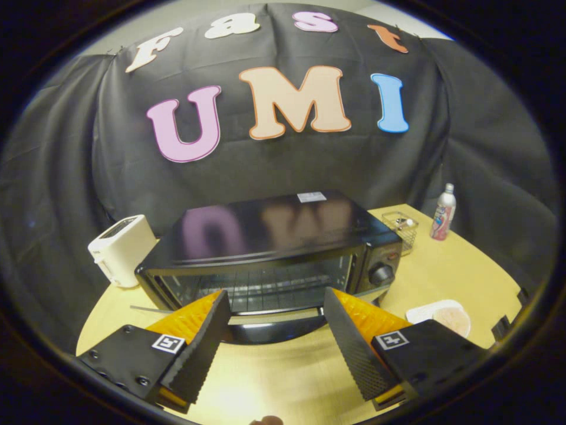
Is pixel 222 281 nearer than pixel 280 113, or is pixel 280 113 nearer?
pixel 222 281

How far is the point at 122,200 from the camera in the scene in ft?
2.054

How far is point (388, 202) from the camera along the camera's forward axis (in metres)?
0.719

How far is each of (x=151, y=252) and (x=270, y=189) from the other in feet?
1.622

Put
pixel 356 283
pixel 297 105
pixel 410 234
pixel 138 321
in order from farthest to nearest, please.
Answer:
pixel 297 105
pixel 410 234
pixel 138 321
pixel 356 283

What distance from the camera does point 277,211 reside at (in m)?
0.282

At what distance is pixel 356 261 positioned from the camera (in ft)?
0.641

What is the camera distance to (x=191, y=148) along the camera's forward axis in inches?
22.54

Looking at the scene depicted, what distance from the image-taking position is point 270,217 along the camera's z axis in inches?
10.43

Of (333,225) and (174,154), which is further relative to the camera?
(174,154)

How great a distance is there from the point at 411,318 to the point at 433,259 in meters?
0.211

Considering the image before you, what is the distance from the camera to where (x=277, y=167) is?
0.617 metres

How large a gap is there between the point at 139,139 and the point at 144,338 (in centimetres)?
78.8

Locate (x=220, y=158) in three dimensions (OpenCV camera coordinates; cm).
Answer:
(-20.6, -20.5, 59.1)

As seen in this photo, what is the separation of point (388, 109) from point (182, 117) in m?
0.734

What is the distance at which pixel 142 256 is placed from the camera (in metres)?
0.403

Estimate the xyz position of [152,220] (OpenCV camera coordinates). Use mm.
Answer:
(-548, 32, 683)

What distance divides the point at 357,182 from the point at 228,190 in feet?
1.521

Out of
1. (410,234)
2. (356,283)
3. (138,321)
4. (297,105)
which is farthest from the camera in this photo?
(297,105)

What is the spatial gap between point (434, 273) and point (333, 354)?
29.7 cm

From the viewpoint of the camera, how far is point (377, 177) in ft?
2.185

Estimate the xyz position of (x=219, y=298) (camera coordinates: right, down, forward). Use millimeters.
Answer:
(-47, 72, 123)

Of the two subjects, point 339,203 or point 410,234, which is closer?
point 339,203
